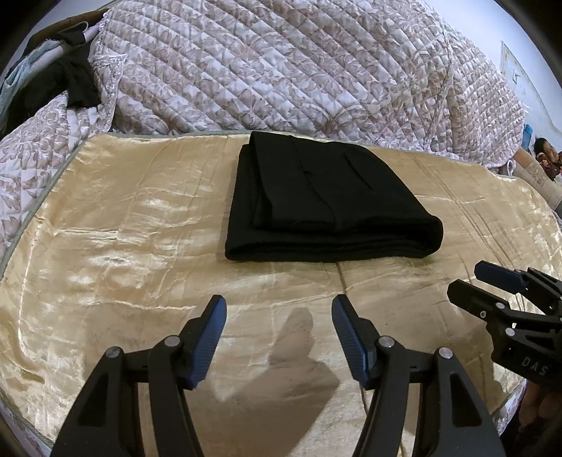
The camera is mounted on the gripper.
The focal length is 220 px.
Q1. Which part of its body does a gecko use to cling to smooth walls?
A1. A gecko clings to smooth walls with the tiny hairs on its toe pads.

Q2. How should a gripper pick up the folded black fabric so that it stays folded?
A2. Slide a finger under the folded stack and grip all the layers together, then lift slowly.

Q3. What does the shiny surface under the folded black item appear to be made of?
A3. Satin-like fabric

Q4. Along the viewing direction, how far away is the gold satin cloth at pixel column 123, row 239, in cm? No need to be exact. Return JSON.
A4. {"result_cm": 18}

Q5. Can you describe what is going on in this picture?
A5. A folded black garment or cloth lies on a shiny gold sheet, with black gripper fingers reaching in from the bottom and right edges. Behind it is a quilted, patterned cover, with more fabric piled at the upper left.

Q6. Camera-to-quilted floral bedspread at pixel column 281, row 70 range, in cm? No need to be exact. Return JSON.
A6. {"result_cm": 33}

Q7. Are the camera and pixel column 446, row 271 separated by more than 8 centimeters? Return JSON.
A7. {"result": true}

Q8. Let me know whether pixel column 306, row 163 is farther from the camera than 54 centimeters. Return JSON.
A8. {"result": false}

